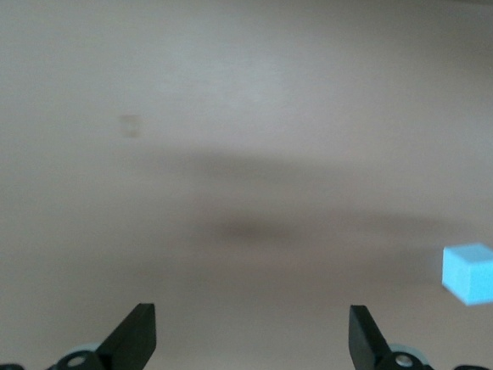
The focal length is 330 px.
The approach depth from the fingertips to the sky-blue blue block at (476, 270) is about 28 centimeters.
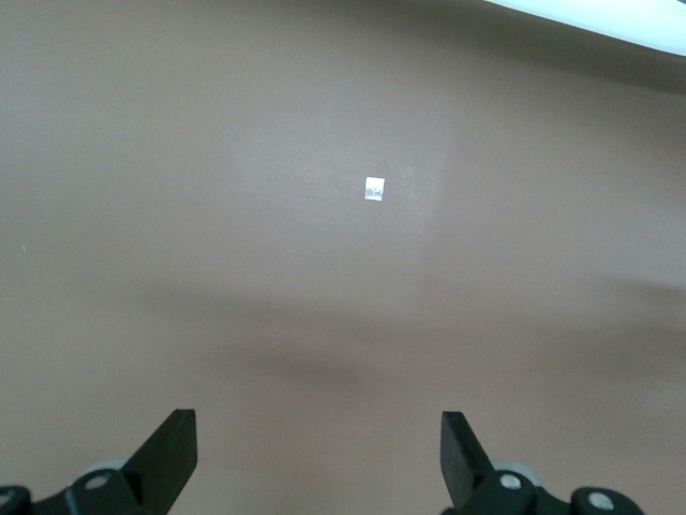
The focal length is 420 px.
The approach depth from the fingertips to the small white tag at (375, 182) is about 42 centimeters.
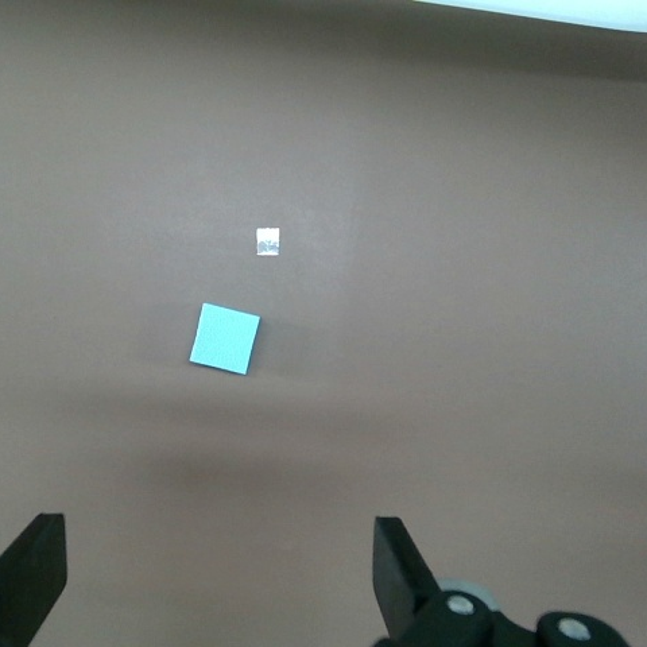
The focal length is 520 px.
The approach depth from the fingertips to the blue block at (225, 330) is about 37 centimeters.
